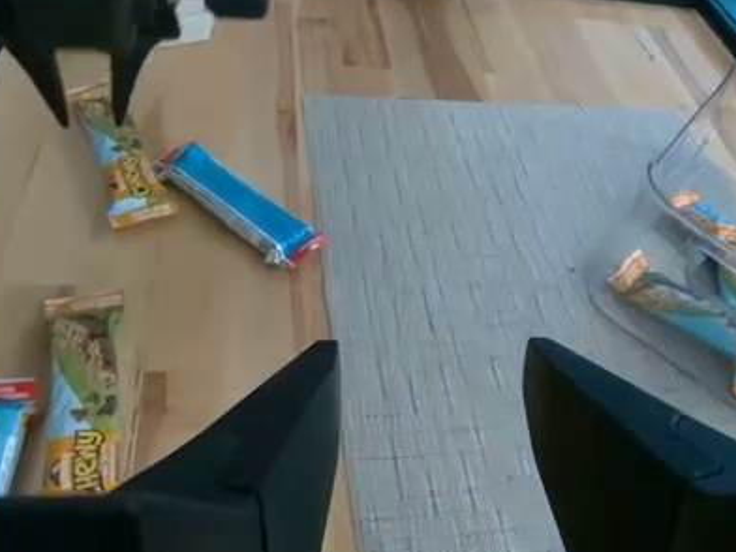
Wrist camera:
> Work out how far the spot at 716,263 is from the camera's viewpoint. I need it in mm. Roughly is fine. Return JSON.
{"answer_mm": 383}
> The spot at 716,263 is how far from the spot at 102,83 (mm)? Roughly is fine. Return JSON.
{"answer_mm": 451}
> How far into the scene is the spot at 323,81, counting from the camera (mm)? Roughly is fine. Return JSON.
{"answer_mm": 505}
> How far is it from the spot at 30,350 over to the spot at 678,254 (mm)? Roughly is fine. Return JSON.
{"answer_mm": 423}
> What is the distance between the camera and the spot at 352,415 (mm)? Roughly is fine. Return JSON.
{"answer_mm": 330}
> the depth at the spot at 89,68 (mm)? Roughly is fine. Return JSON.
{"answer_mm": 466}
